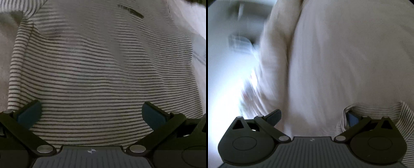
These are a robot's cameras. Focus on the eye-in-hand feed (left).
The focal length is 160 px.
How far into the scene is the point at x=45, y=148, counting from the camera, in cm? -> 6
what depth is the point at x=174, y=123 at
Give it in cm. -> 9
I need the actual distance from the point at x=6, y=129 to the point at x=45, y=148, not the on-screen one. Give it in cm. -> 3
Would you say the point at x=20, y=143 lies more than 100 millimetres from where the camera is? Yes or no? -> No.
